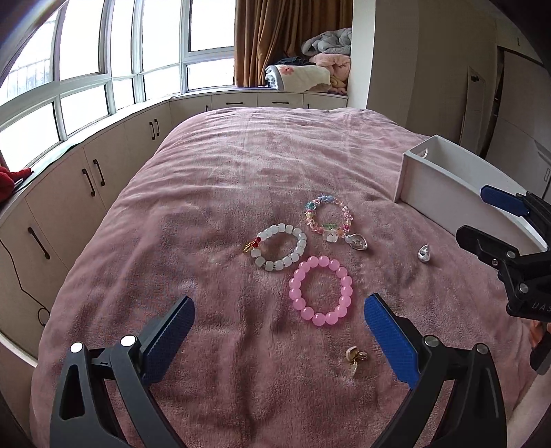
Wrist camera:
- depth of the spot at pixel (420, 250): 238 millimeters.
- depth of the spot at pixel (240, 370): 141 millimeters.
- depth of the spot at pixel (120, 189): 814 millimeters.
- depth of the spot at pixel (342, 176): 348 millimeters.
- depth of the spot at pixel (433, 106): 1163 millimeters.
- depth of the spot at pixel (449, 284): 200 millimeters.
